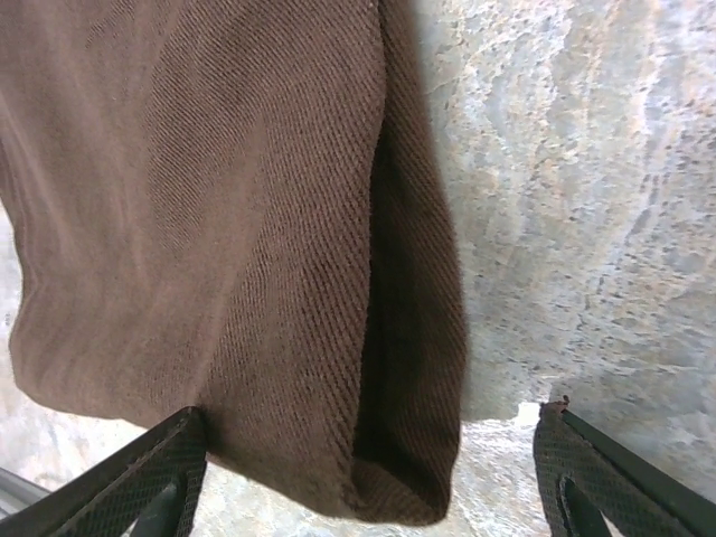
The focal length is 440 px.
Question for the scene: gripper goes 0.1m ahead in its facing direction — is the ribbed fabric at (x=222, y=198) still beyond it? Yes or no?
no
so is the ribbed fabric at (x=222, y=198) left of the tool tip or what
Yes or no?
yes
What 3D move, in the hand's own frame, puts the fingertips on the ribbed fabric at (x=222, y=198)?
0.042m to the left, 0.036m up and 0.051m forward
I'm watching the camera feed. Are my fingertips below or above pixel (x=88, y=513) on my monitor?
above
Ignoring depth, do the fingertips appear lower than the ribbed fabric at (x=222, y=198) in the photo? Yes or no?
yes
